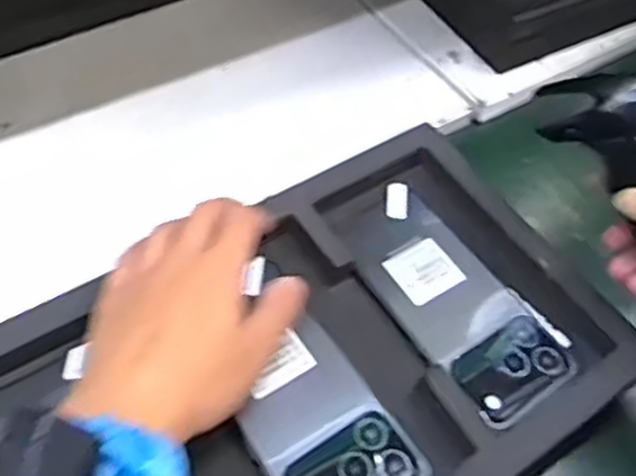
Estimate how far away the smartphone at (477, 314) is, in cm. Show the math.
Edges: (364, 211), (539, 401)
Actual span across the line of sight ≈ 16.3 cm
Apparent span = √((539 − 364)² + (401 − 211)²) = 258 px
Focal length ≈ 740 px
Distance = focal length × actual span / apparent span = 740 × 16.3 / 258 = 46.8 cm
